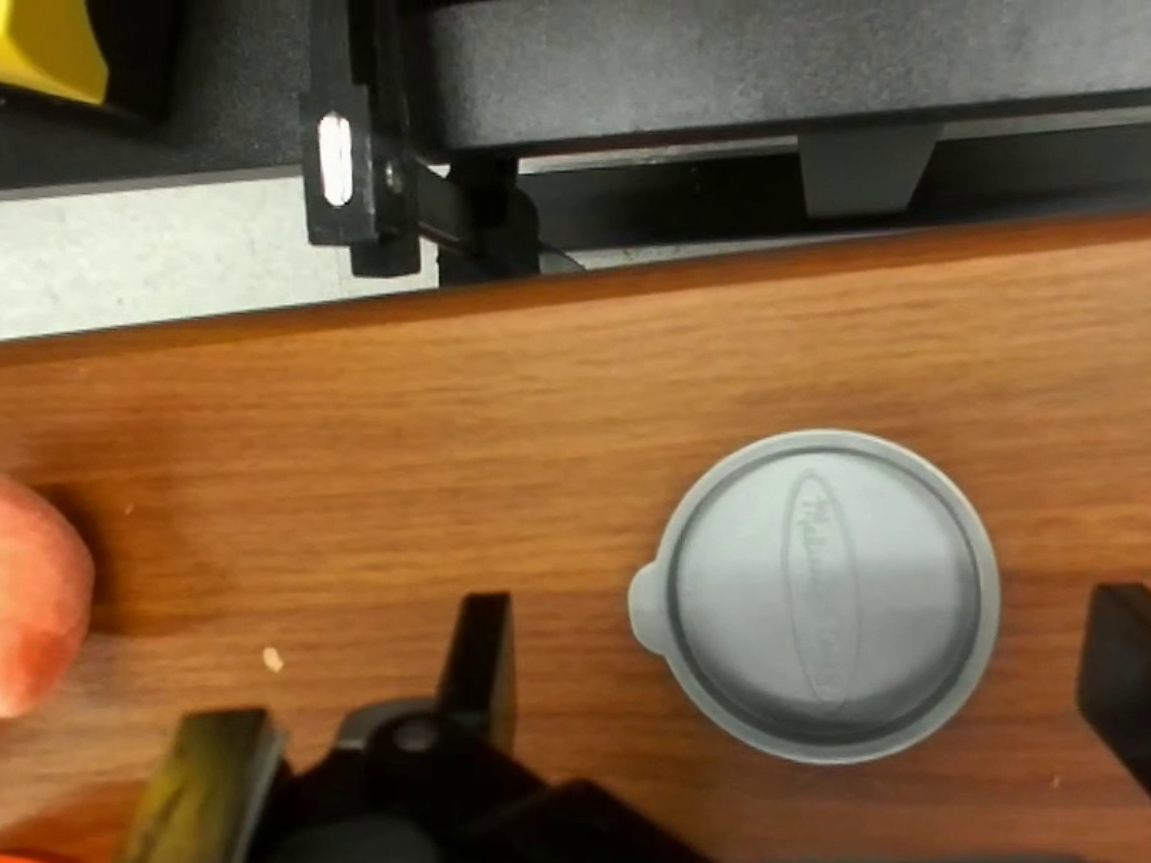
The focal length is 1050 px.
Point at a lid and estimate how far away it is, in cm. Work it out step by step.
Location: (828, 595)
Endpoints: (710, 468), (944, 725)
Apparent size = sqrt((944 - 710)^2 + (725 - 468)^2) = 348 px
True size: about 6.6 cm
Distance = focal length * true size / apparent size = 1050 * 6.6 / 348 = 19.9 cm
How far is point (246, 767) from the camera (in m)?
0.11
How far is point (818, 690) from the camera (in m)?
0.21
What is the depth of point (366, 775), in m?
0.11
